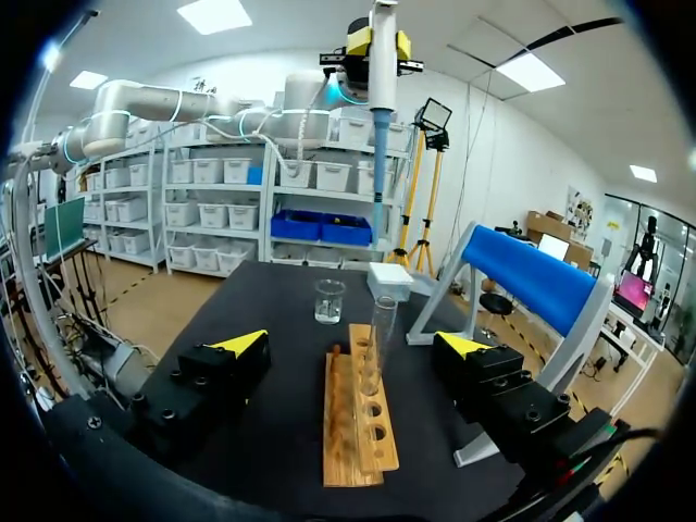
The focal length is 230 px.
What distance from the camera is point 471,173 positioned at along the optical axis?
2379 mm

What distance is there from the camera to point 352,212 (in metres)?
2.42

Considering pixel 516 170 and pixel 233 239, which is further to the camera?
pixel 516 170

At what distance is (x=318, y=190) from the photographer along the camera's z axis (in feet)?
6.03

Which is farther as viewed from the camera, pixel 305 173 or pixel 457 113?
pixel 457 113

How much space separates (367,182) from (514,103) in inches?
99.80

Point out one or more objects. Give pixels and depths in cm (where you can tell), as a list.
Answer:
- blue stand (522, 277): 23.5 cm
- test tube (381, 332): 20.3 cm
- pipette (381, 114): 17.3 cm
- wooden rack (359, 425): 18.3 cm
- glass beaker (328, 301)

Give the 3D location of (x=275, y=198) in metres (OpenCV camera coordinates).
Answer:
(-0.717, -0.524, 2.014)

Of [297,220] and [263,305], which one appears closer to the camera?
[263,305]

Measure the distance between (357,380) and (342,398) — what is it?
0.247 ft

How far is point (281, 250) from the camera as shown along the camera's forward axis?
2.15 meters

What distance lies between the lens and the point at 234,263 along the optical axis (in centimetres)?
189.3

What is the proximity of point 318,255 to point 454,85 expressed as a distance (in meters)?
2.59

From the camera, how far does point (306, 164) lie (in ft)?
5.78

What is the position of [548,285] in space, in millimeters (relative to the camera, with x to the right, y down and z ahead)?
(224, 35, 189)

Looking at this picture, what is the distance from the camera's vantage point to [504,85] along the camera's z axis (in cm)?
169.9

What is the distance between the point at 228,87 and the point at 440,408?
3.08m

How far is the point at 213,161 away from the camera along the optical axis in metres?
1.64
